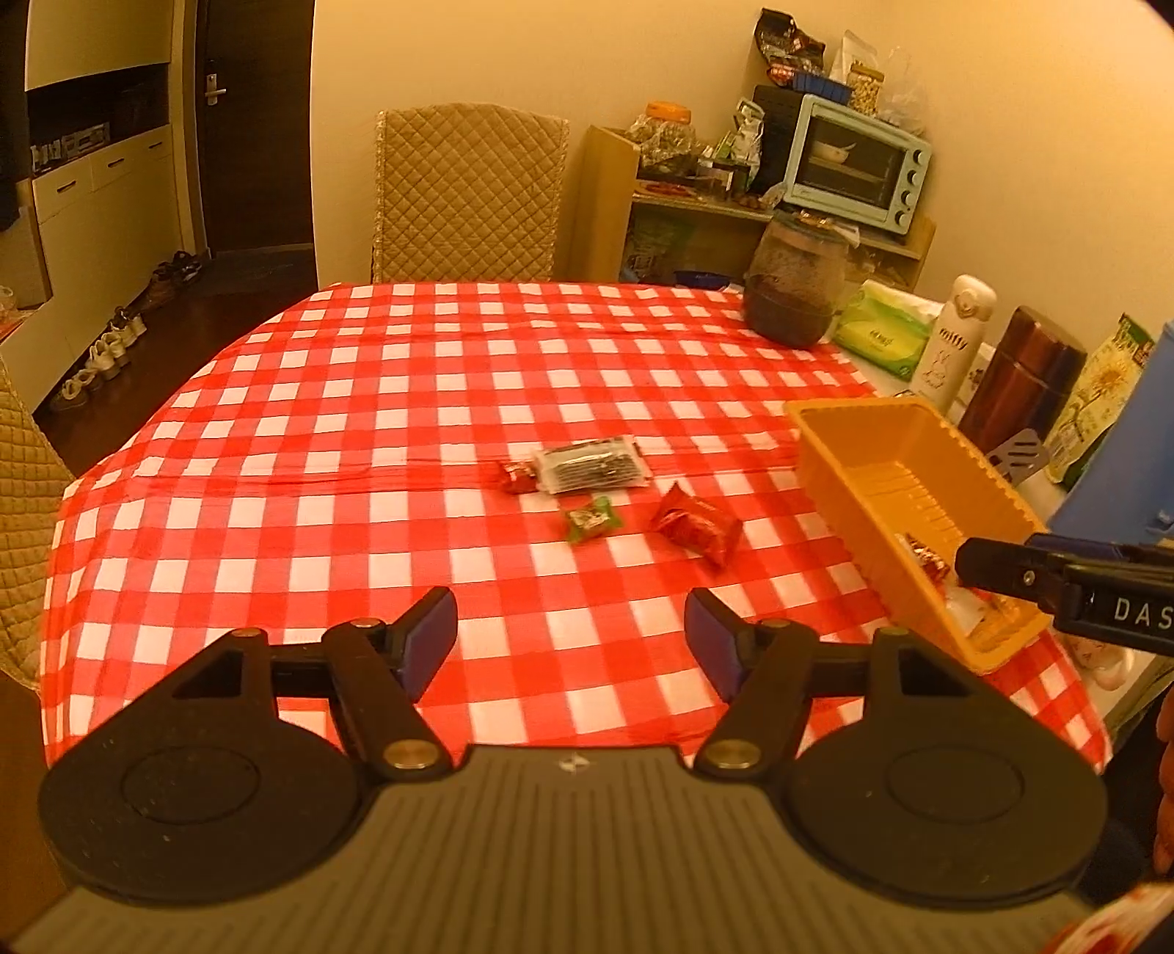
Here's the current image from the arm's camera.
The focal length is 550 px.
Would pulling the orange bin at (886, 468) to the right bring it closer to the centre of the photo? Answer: no
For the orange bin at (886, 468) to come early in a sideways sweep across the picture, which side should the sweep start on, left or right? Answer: right
